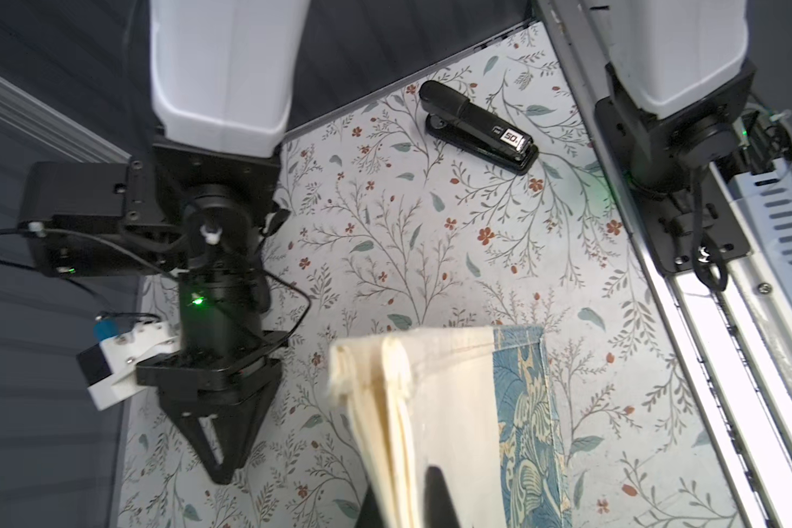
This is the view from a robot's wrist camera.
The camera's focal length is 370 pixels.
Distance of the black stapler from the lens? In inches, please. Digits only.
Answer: 16.3
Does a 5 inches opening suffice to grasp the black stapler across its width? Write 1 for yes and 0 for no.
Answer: 1
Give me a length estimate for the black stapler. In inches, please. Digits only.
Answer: 6.0
